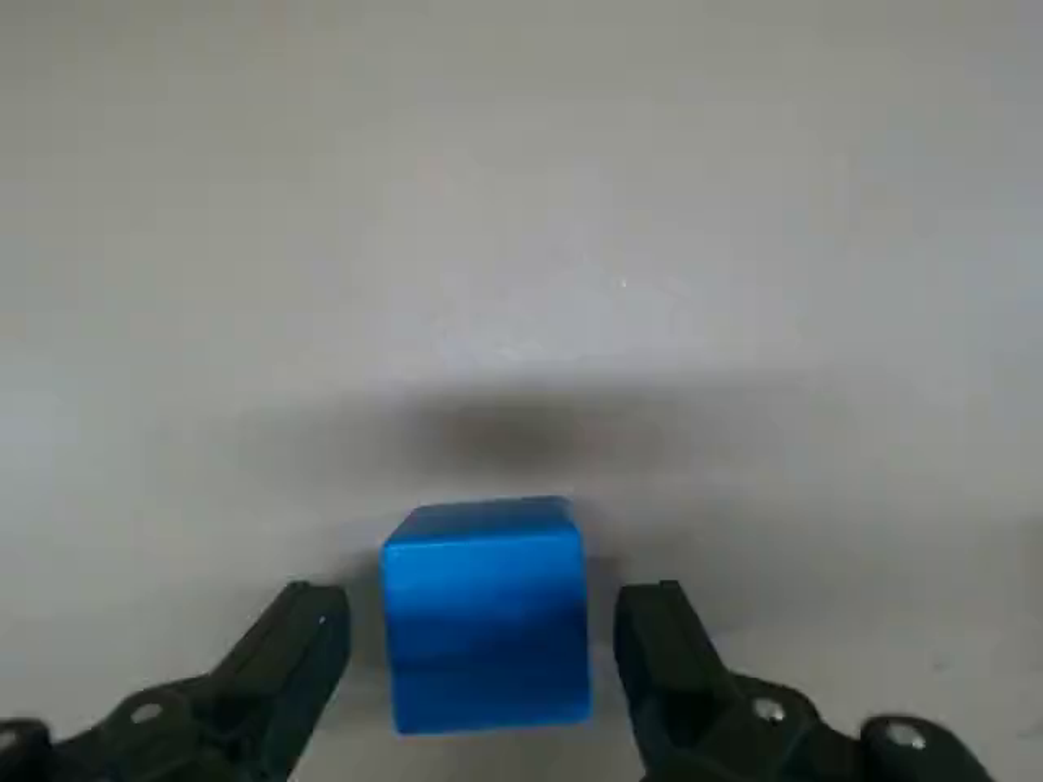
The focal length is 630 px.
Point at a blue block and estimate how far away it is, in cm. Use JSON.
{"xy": [483, 577], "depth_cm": 15.1}
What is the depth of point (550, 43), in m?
0.20
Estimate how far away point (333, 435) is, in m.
0.20
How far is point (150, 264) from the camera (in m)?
0.20
